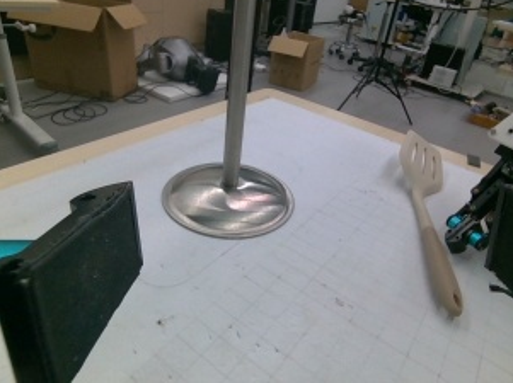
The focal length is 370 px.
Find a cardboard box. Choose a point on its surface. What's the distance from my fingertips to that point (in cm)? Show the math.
Where the fingertips would meet: pixel (307, 203), depth: about 11.4 cm
Cardboard box: pixel (297, 50), depth: about 274.0 cm
Forward = object depth - fingertip depth = 274.0 - 11.4 = 262.6 cm
Right of the fingertips: about 14.5 cm
Down from the fingertips: about -96.2 cm
Total distance = sqrt(forward^2 + right^2 + down^2) = sqrt(262.6^2 + 14.5^2 + (-96.2)^2) = 280.0 cm
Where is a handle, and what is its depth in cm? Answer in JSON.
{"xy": [445, 285], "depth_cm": 33.8}
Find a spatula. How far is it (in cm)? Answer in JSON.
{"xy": [420, 157], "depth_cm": 54.4}
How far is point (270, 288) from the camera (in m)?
0.319
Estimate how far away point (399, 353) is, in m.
0.281
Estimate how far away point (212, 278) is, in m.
0.320
